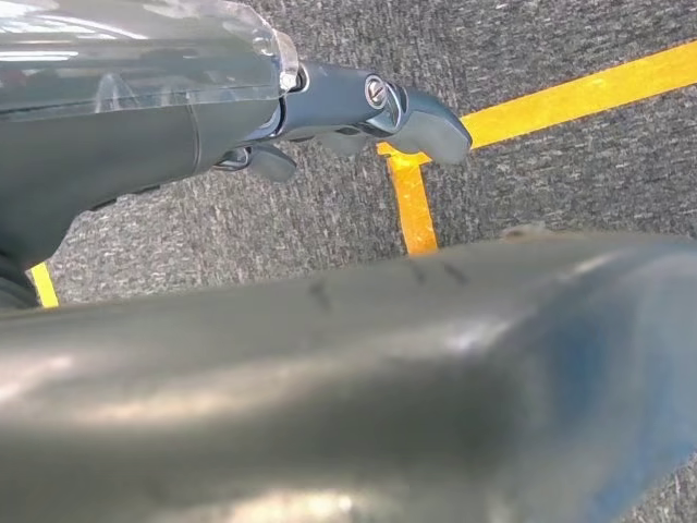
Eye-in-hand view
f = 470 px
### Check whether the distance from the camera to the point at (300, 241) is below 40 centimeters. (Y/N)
N.

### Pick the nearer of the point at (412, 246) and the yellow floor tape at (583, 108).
The yellow floor tape at (583, 108) sits closer.

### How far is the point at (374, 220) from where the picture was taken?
I'd estimate 62 centimeters.

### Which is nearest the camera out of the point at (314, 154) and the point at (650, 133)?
The closer one is the point at (650, 133).

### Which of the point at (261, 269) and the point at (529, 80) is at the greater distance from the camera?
Farther: the point at (261, 269)

